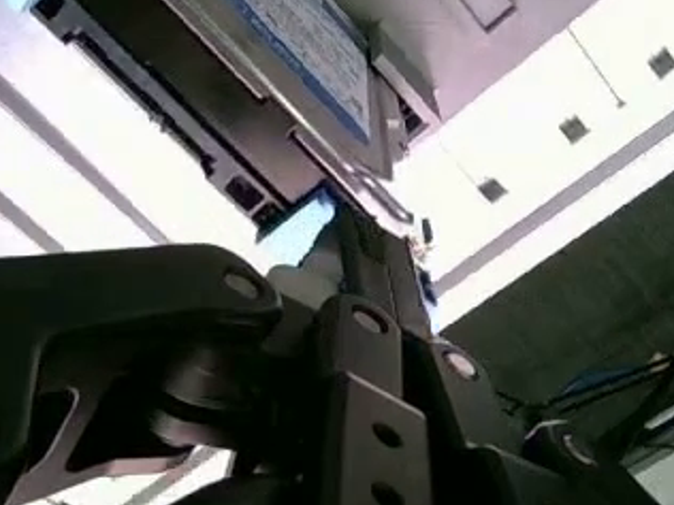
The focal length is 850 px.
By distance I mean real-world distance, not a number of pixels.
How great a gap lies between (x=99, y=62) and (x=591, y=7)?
20.7 centimetres

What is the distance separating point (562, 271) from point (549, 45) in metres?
0.963

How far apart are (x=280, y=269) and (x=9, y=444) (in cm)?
7.0

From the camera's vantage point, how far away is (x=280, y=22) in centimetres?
21.9

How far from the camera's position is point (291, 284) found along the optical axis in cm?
13.5

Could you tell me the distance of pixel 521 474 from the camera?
0.097 m

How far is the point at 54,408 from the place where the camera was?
0.094 m

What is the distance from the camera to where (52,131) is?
33.7 centimetres

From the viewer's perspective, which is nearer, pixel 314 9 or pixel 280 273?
pixel 280 273

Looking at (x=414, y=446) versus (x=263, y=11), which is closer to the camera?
(x=414, y=446)

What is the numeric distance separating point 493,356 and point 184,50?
1199mm

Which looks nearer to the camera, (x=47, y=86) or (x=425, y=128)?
(x=425, y=128)

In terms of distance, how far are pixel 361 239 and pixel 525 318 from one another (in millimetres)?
1169

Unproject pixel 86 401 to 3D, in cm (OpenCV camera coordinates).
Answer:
(-2.9, 1.7, 9.7)

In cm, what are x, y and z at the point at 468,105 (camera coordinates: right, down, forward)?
(4.9, -5.5, 32.6)

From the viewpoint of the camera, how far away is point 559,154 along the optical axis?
0.344 metres

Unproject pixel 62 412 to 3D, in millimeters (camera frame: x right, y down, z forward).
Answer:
(-31, 18, 94)

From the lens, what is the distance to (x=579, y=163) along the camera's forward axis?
34.5cm

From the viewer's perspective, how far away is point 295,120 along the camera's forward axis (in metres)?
0.178

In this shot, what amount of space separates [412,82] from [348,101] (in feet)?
0.235

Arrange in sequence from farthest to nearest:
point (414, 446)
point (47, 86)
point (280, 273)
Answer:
1. point (47, 86)
2. point (280, 273)
3. point (414, 446)

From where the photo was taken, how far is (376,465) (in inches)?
3.39

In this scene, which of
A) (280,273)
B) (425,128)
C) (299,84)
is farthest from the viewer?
(425,128)
